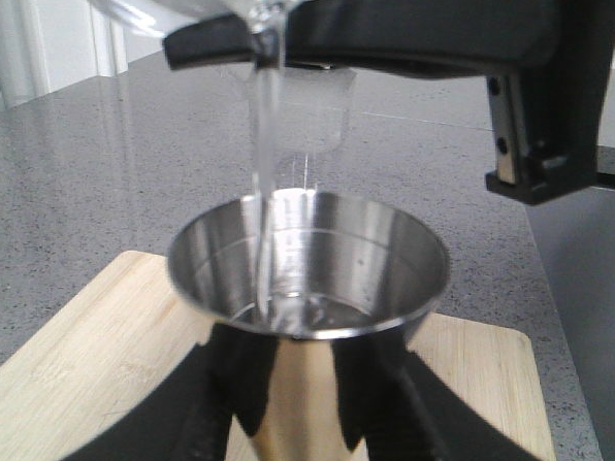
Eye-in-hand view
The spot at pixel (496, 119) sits 4.9 inches from the camera.
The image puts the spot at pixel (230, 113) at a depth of 28.0 inches.
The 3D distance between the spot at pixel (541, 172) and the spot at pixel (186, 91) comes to 29.0 inches.
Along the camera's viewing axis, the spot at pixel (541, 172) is 4.8 inches out.
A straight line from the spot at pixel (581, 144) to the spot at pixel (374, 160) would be 19.2 inches long.
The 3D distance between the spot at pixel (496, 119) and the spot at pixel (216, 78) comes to 31.6 inches.
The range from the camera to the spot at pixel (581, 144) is 4.7 inches.
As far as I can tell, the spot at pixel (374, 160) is 23.7 inches from the camera.
